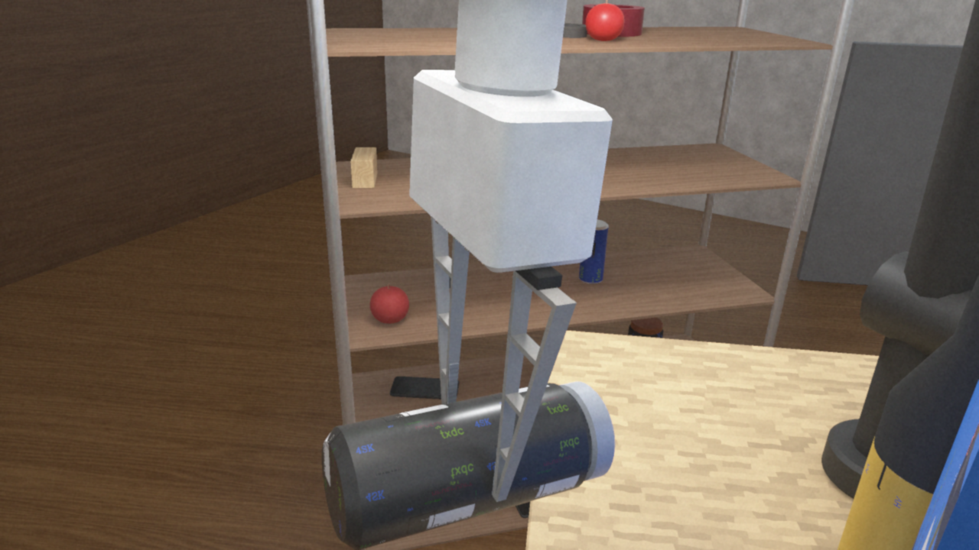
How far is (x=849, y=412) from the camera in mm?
739

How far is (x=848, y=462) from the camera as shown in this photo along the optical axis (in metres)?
0.617

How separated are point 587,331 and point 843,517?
1.757m

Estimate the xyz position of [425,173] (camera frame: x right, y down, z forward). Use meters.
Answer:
(-0.029, -0.047, 0.316)

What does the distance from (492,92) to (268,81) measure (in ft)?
11.230

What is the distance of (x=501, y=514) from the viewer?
62.40 inches

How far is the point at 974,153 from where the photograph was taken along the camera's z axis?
0.486 metres

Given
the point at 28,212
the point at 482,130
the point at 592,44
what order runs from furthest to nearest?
the point at 28,212 → the point at 592,44 → the point at 482,130

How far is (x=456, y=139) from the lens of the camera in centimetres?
28.1

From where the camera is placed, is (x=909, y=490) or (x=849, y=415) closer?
(x=909, y=490)

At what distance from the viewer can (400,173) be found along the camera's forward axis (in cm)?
134.9

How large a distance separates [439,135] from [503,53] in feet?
0.160

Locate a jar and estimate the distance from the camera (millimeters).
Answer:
(456, 463), 335 millimeters

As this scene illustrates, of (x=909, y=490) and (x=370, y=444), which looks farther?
(x=909, y=490)

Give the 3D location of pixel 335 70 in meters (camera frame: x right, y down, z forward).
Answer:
(-0.842, -1.117, 3.776)

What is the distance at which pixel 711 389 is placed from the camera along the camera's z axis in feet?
2.529

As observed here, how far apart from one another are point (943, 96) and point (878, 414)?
230.7cm

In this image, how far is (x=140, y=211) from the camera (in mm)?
2966
